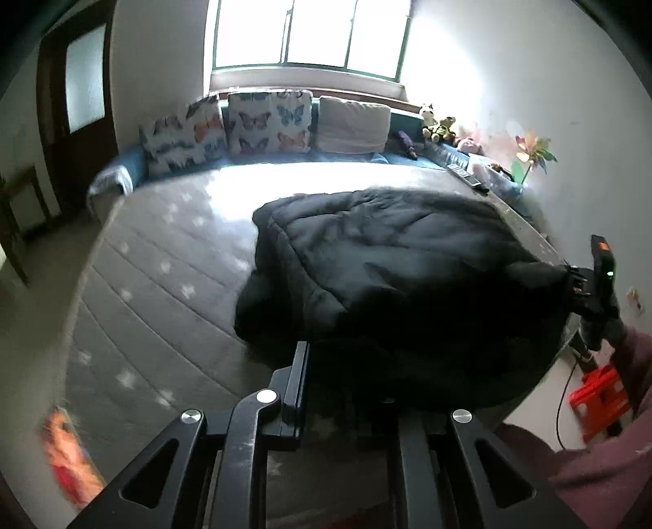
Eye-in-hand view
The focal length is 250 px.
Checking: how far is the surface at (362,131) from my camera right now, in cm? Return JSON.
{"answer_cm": 204.4}
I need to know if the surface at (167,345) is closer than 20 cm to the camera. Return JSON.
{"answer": false}
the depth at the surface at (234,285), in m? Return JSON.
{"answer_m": 0.336}
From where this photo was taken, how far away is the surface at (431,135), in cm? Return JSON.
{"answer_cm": 231.9}
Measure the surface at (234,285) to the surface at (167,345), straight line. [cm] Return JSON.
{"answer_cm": 12.6}
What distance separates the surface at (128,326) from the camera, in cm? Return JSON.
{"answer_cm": 26.8}
